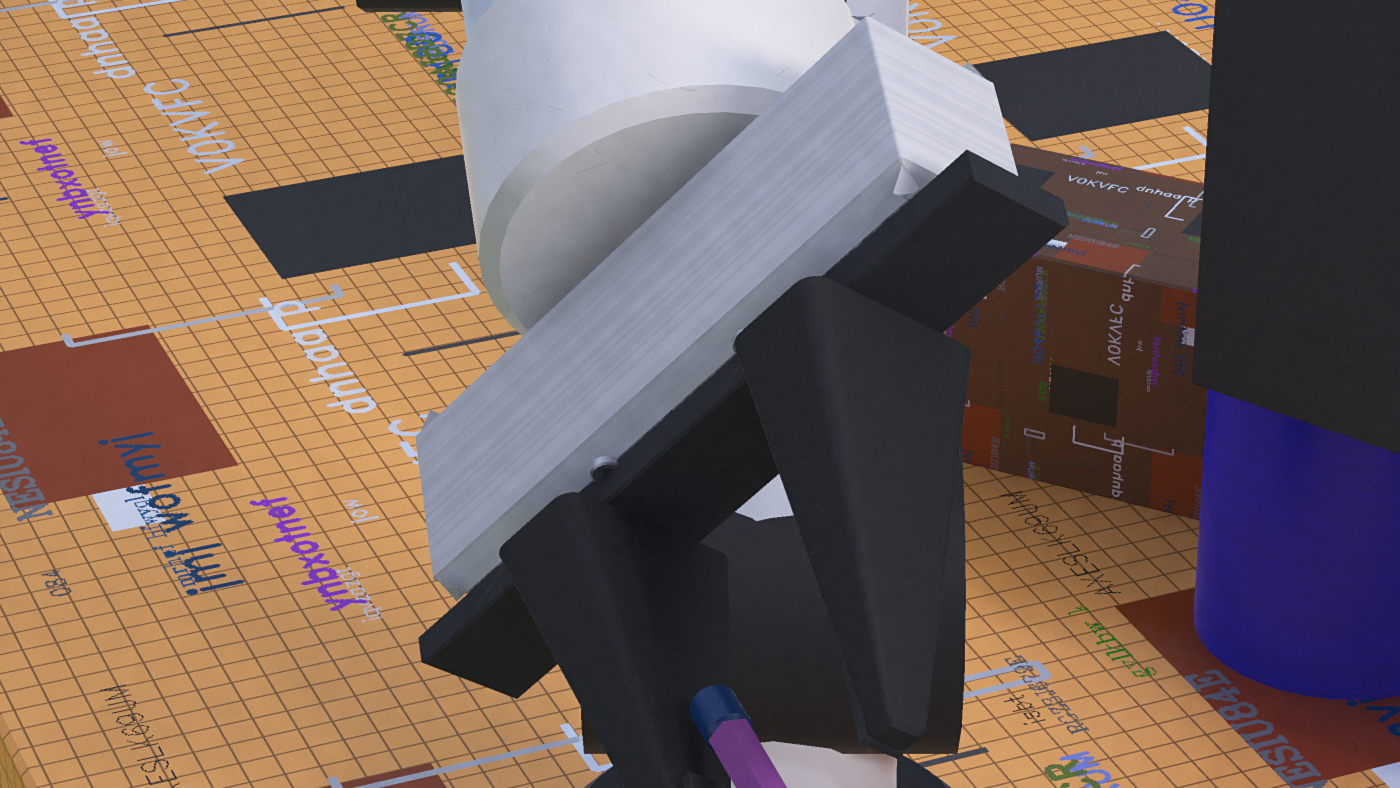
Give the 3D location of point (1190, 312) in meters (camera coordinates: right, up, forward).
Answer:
(0.138, 0.023, 1.142)

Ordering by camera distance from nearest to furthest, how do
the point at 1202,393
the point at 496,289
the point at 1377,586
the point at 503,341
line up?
the point at 496,289 < the point at 1377,586 < the point at 1202,393 < the point at 503,341

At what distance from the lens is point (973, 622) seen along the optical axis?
3.686 feet

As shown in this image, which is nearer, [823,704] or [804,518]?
[804,518]

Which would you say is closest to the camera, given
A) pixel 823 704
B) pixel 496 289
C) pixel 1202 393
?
pixel 496 289

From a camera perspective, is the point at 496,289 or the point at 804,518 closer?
the point at 804,518

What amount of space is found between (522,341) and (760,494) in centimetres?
25.7

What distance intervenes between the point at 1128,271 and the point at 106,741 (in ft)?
1.033

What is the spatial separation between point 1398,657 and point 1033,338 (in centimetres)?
15.2

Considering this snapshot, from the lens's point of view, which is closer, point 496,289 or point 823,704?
point 496,289

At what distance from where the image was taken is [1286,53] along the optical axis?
95.7 centimetres

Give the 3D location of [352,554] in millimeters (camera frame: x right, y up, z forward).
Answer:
(-99, -46, 1157)

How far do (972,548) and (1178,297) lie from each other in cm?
9.3

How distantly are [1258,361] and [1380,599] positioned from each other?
0.107 meters

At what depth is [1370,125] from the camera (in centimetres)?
95.0

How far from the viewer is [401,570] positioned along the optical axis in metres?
1.149

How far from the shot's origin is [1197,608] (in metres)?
1.116

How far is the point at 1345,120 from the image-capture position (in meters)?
0.954

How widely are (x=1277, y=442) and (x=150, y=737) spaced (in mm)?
307

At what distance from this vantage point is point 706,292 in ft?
2.013

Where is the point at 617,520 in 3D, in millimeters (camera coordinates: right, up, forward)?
(-13, -19, 621)

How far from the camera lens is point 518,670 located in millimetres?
651

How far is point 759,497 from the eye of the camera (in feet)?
2.955
